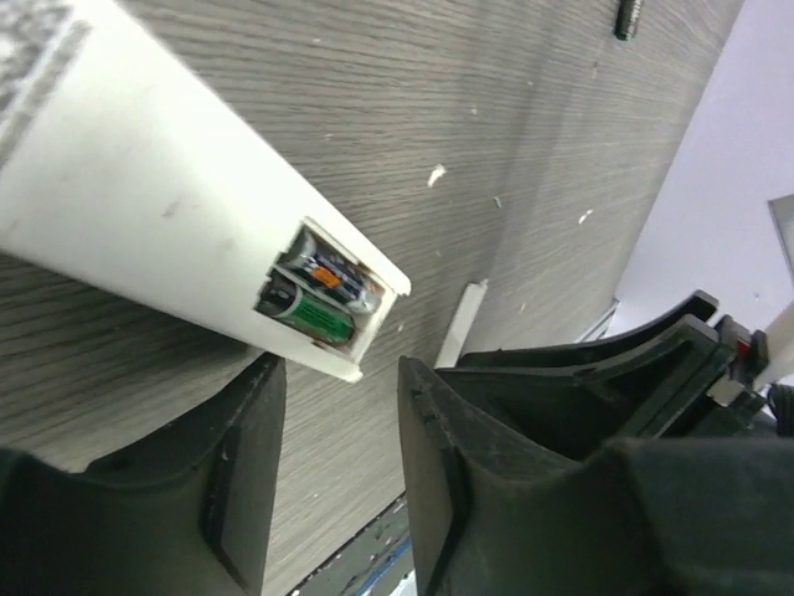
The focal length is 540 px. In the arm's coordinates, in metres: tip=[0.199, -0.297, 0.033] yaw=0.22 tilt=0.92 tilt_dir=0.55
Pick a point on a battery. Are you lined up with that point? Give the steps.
Battery: pixel (288, 303)
Going straight down, the gripper lands at: (337, 365)
Error right in the image ≈ -0.017 m
Error up in the image ≈ 0.030 m
Image right, in the arm's axes = (cos(yaw), sin(yaw)) = (cos(0.22), sin(0.22)) = (0.976, 0.218)
Image up, in the arm's axes = (-sin(yaw), cos(yaw)) = (-0.218, 0.976)
Move = error right × image right + error up × image up = -0.017 × (0.976, 0.218) + 0.030 × (-0.218, 0.976) = (-0.023, 0.026) m
Target = tip + move = (0.199, -0.297) + (-0.023, 0.026) = (0.176, -0.271) m
Distance to move = √((-0.023)² + 0.026²) = 0.035 m
Lined up (within 0.02 m)? 0.035 ≥ 0.02, so no
